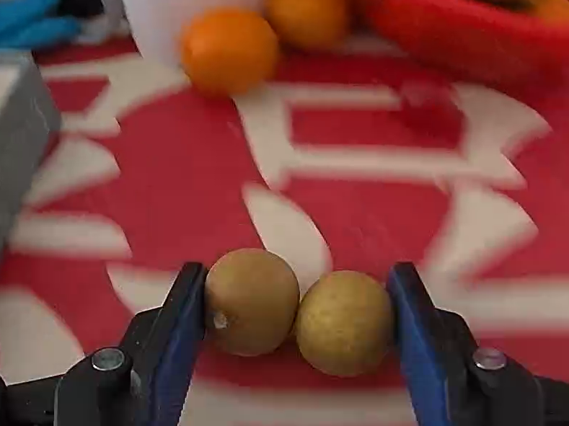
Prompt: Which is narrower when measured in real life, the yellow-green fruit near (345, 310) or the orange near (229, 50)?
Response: The yellow-green fruit

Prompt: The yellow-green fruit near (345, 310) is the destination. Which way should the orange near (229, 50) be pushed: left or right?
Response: Right

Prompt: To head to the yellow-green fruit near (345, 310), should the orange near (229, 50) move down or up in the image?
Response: Down

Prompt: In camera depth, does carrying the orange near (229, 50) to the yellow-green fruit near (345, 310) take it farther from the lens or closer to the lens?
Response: Closer

